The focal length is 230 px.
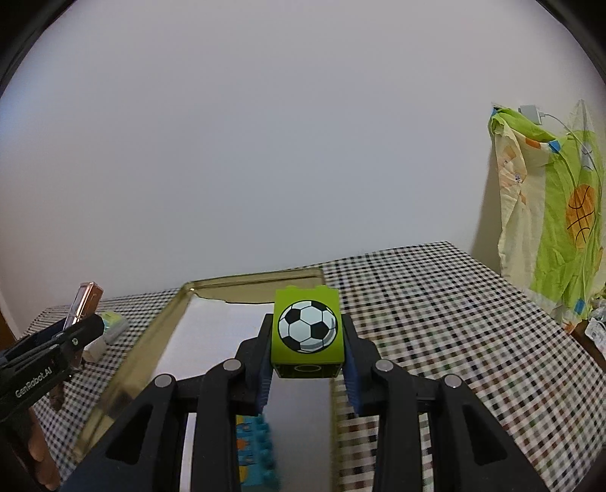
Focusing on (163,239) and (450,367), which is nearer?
(450,367)

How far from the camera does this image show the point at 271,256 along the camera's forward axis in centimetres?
38.4

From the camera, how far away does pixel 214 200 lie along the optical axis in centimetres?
33.1

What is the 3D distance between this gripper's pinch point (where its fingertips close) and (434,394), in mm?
81

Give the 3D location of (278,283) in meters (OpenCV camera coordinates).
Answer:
(-0.040, 0.039, 0.343)

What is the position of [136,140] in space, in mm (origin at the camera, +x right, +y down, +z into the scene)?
(-275, -190, 270)

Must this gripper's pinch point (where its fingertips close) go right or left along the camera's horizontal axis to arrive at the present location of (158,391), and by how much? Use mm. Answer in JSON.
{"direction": "left", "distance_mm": 51}

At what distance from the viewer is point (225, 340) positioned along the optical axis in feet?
0.825

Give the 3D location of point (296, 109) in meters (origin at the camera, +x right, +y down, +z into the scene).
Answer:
(-0.013, -0.214, 0.290)

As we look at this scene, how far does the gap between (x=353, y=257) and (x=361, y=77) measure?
0.303 m

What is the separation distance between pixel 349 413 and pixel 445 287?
215 millimetres

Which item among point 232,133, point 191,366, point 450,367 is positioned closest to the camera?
point 450,367

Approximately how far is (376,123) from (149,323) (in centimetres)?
47.5

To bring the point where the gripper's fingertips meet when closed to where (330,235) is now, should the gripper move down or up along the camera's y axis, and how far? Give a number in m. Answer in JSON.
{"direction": "up", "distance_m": 0.071}

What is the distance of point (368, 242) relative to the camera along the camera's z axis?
0.391 metres

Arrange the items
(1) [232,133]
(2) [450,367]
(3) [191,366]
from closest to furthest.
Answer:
1. (2) [450,367]
2. (3) [191,366]
3. (1) [232,133]

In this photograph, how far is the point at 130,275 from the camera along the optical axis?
372 millimetres

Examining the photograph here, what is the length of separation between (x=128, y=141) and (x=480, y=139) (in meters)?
0.641

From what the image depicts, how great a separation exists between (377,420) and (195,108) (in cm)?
43.2

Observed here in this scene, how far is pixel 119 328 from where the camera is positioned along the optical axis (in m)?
0.271

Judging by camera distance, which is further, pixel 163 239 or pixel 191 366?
pixel 163 239

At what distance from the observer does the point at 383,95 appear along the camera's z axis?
0.285m

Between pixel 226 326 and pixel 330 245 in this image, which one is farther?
pixel 330 245

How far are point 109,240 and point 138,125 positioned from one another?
0.228m

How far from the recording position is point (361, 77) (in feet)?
0.886

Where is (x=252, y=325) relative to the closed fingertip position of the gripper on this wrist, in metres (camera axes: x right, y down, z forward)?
(-0.065, 0.047, 0.142)

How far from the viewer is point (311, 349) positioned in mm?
96
